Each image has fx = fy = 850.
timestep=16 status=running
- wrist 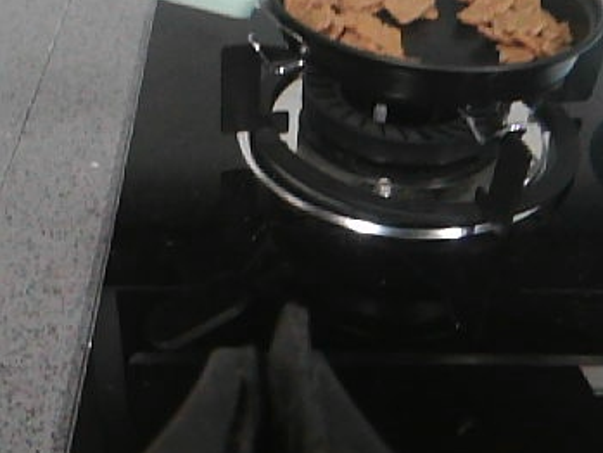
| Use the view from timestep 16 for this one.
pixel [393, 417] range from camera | 326 millimetres |
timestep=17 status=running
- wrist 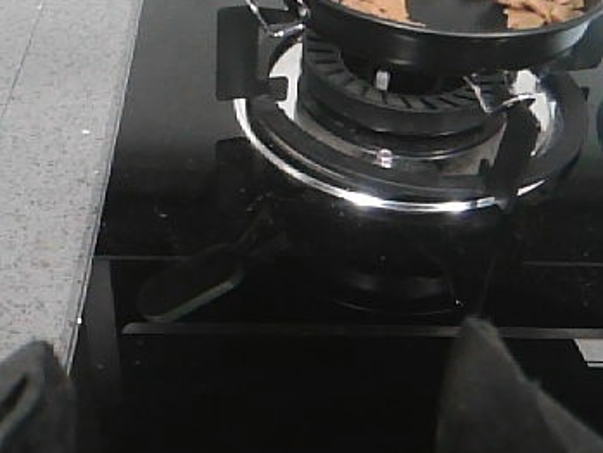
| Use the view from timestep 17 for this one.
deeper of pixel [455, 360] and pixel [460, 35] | pixel [460, 35] |
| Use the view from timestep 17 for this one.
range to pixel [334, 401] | 313 millimetres |
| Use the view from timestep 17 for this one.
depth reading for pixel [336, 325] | 340 millimetres |
